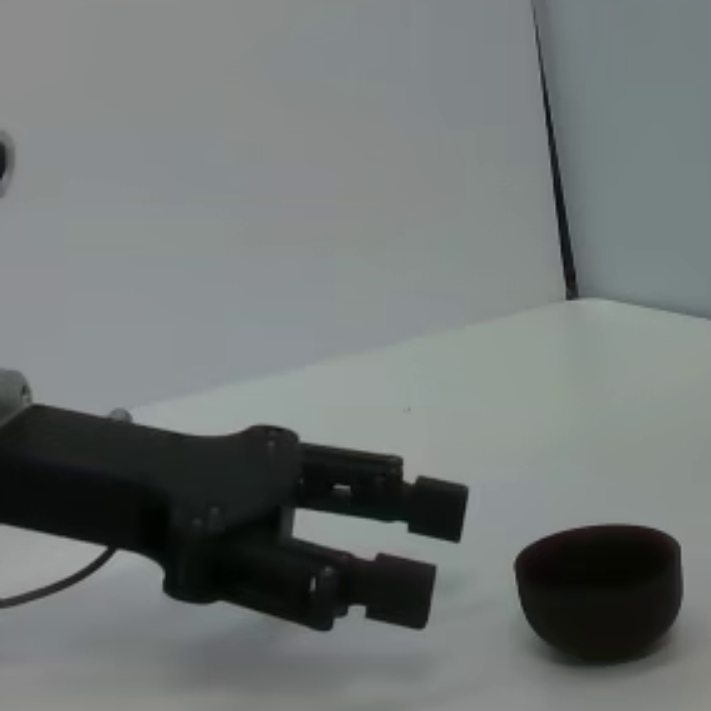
Estimate the distance between the camera and the teacup. Report lengths in centimeters. Round it. ~48 centimeters
the teacup, width
Report lengths in centimeters. Round it. ~5 centimeters
